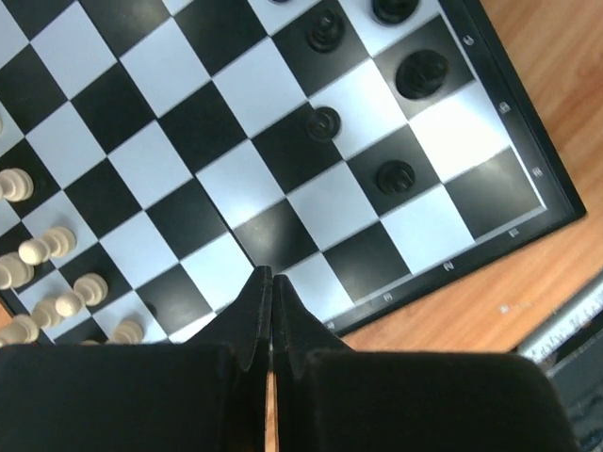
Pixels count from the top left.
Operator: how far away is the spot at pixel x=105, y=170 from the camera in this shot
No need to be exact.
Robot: The distance from the camera to the spot at pixel x=105, y=170 is 20 cm.
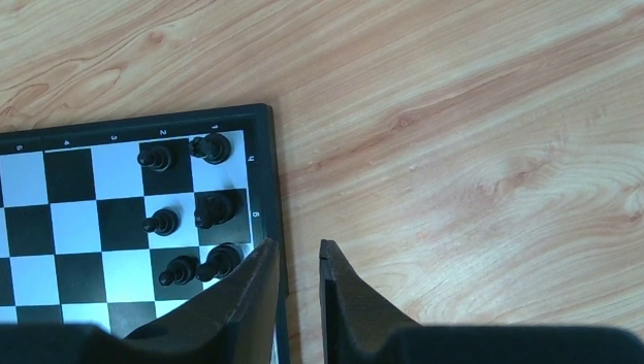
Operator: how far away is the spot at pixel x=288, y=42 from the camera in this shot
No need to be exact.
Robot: The distance from the camera to the spot at pixel x=288, y=42 is 26 cm.
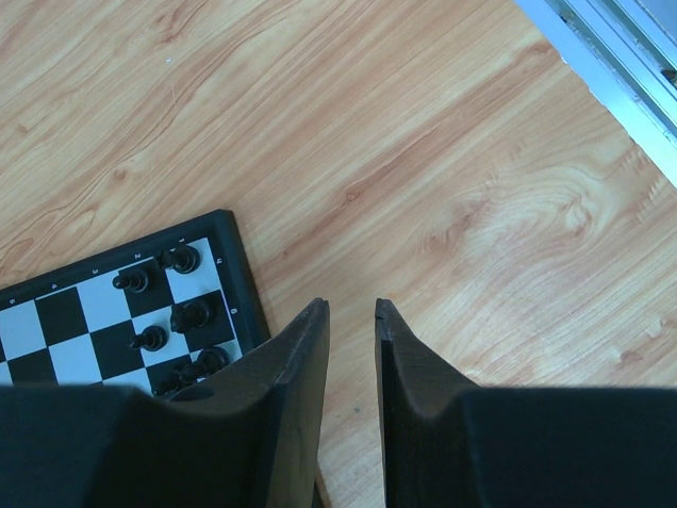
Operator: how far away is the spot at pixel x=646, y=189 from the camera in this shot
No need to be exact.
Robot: The distance from the camera to the spot at pixel x=646, y=189 is 24 cm.
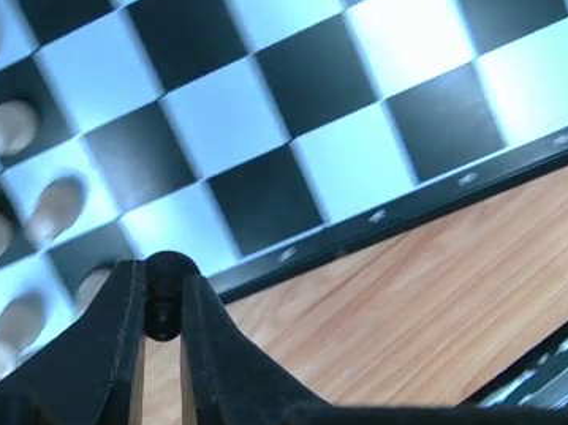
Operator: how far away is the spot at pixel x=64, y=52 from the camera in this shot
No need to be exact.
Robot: The distance from the camera to the spot at pixel x=64, y=52 is 22 cm.
